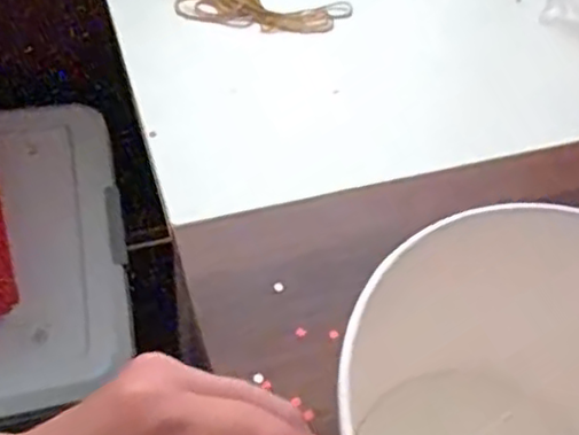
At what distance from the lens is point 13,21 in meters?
0.801

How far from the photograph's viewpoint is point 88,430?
23.2cm

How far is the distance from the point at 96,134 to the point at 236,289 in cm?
69.2

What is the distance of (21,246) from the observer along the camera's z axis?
1.139 m

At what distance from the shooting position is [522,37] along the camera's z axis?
603 millimetres

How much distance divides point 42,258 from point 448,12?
774mm

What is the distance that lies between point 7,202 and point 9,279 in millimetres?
274

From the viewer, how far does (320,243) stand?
18.14 inches

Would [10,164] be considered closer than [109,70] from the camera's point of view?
No

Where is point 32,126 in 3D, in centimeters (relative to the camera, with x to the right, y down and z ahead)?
(-35.6, -12.5, 104.1)

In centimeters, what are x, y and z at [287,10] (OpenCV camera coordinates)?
(-0.2, -16.3, 59.1)

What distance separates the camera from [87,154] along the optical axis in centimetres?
107.7

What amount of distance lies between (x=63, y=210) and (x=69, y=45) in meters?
0.326

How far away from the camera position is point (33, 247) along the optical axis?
1142 mm

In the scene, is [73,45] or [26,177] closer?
[73,45]

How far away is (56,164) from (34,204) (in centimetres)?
7.7

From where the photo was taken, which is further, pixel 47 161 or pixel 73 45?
pixel 47 161

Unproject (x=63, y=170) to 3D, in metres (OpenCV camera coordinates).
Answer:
(-0.326, -0.068, 1.090)

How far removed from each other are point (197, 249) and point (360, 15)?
26.2 centimetres

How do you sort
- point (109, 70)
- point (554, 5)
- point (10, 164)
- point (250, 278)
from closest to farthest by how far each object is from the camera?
point (250, 278) < point (554, 5) < point (109, 70) < point (10, 164)

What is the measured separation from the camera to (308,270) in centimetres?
44.7

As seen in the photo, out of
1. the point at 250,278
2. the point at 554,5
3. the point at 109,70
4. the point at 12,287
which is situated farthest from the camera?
the point at 109,70

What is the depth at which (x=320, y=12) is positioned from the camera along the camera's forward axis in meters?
0.594
